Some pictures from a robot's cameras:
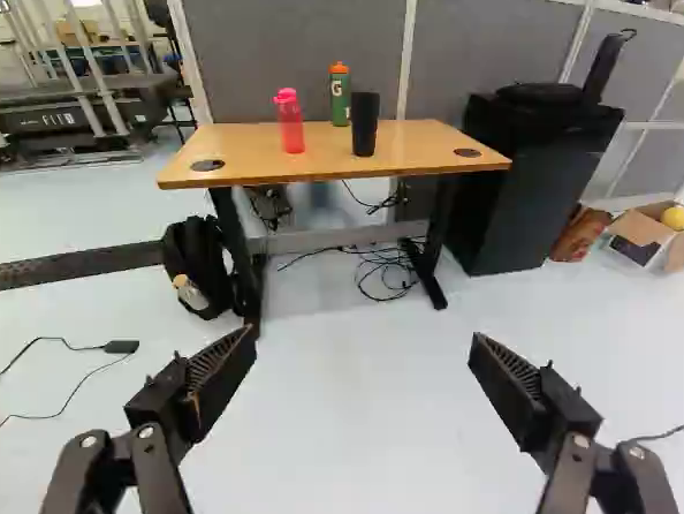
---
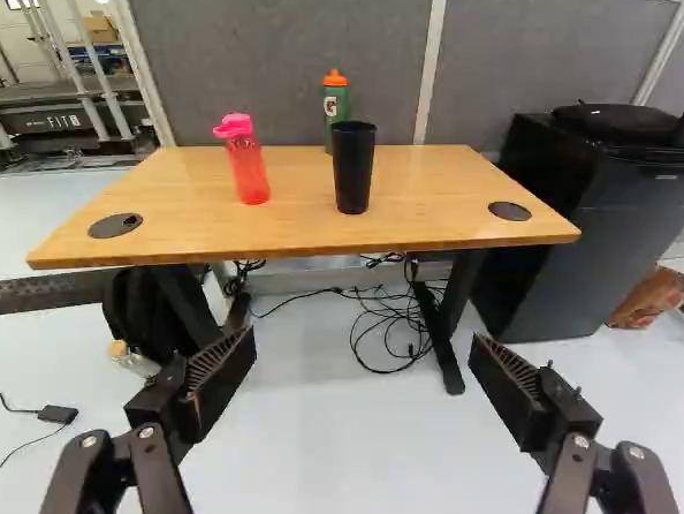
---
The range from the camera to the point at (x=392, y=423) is 86.8 centimetres.
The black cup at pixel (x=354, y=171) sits 54.4 centimetres from the camera.
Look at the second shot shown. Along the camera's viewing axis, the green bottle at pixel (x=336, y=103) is 81.6 centimetres out.
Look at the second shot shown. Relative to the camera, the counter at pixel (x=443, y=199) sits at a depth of 66.1 centimetres.
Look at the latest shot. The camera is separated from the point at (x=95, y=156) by 280.8 centimetres.
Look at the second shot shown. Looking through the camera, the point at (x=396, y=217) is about 59.8 centimetres away.
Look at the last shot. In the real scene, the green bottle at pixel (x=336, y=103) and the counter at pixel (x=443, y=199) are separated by 42.6 centimetres, point to point.
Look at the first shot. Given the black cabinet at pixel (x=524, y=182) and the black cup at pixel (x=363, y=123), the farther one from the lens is the black cabinet.
